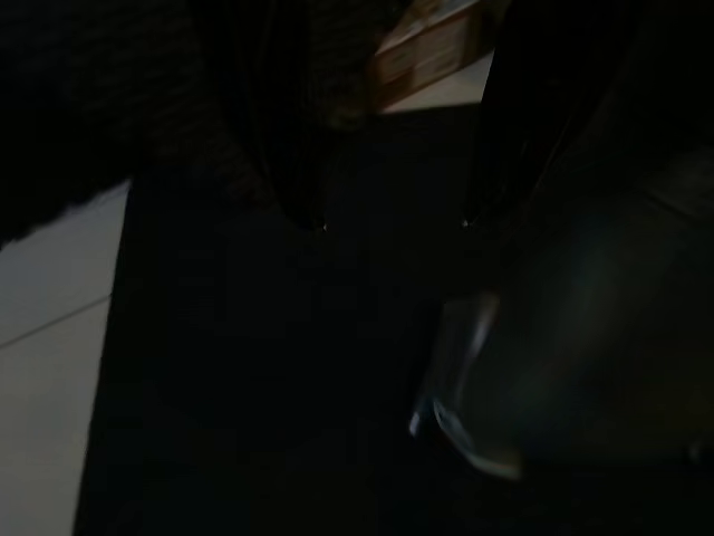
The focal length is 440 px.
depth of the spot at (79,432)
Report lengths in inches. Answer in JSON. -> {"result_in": 23.7}
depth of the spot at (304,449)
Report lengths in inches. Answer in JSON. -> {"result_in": 22.4}
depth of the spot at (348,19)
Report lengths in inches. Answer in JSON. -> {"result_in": 24.4}
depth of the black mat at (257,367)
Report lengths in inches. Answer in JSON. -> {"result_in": 24.0}
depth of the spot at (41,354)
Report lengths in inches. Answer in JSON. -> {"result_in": 25.4}
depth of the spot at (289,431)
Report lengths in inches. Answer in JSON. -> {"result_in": 22.7}
